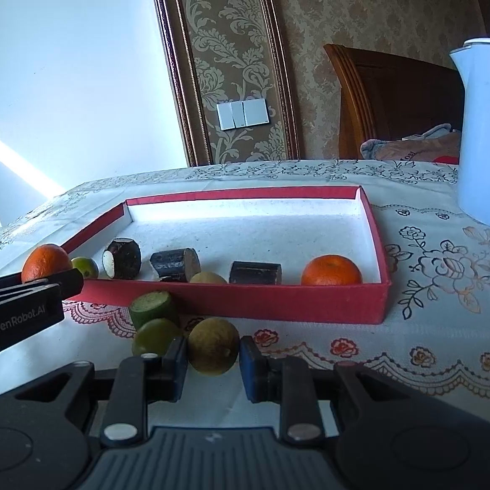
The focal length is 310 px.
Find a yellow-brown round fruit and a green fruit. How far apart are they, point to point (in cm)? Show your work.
Yellow-brown round fruit: pixel (213, 341), depth ≈ 13.4 cm
Green fruit: pixel (157, 334), depth ≈ 18.4 cm
Difference in the image plane ≈ 3.4 cm
Depth difference = 18.4 − 13.4 = 5.0 cm
Distance = √(difference in the image plane² + depth difference²) = √(3.4² + 5.0²) = 6.0 cm
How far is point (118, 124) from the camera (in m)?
0.900
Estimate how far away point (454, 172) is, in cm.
43.3
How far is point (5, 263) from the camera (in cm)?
42.3
